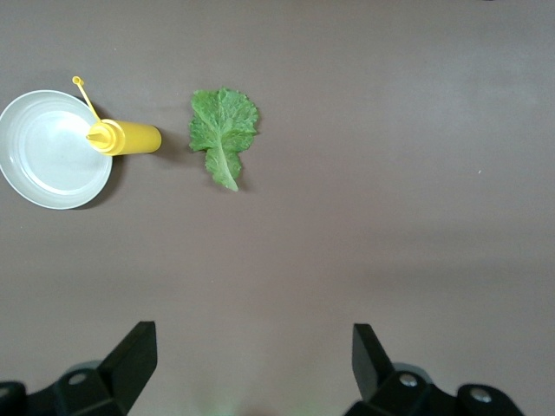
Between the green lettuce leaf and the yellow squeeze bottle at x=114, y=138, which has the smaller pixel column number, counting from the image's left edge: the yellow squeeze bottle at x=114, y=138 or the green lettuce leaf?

The yellow squeeze bottle.

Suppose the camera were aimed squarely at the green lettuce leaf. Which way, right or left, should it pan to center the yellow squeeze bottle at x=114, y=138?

Left.

